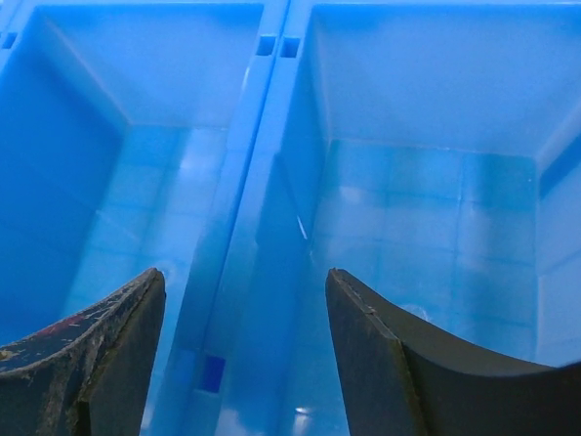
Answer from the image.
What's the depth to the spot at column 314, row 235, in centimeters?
around 26.4 centimeters
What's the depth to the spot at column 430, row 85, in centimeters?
around 22.2 centimeters
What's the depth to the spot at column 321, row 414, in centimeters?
around 23.1 centimeters
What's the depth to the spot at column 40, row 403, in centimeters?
around 5.9 centimeters
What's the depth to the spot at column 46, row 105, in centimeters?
around 23.6 centimeters
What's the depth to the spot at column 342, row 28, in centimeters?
around 19.5 centimeters
